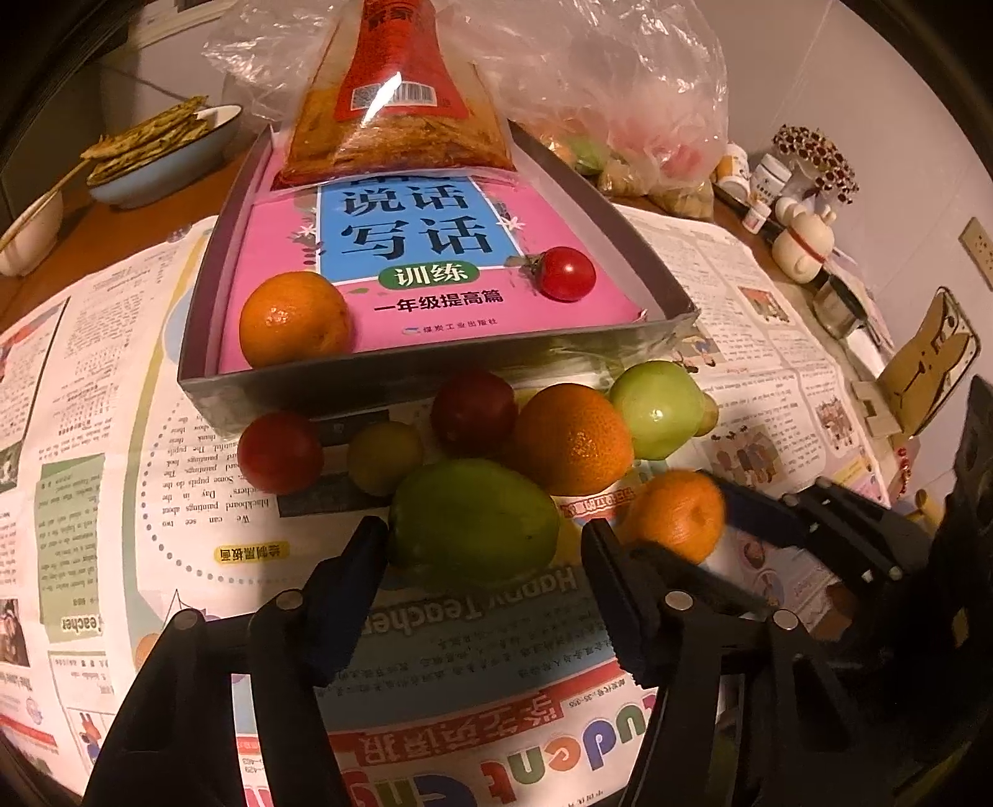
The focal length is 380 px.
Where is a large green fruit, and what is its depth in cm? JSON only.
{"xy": [470, 525], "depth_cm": 9.9}
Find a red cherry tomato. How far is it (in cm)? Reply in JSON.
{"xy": [280, 458], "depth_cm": 11.2}
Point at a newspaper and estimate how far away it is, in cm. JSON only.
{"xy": [484, 710], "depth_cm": 10.2}
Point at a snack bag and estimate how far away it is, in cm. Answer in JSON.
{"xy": [391, 102], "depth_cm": 18.5}
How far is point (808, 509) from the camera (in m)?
0.112
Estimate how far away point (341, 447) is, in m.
0.139
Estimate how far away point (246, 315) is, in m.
0.107
